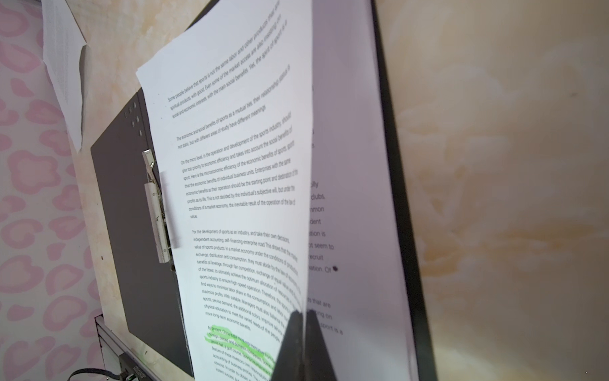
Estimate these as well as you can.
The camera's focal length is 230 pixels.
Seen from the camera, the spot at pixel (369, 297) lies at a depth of 10.8 centimetres.
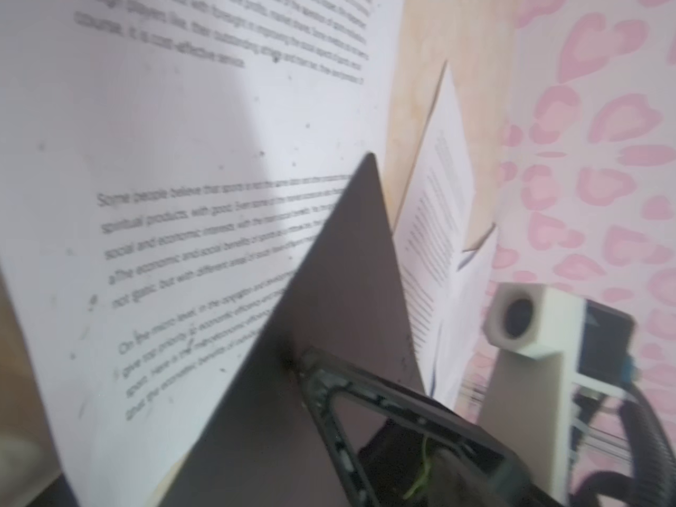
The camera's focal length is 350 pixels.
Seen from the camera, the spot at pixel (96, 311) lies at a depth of 8.0 centimetres.
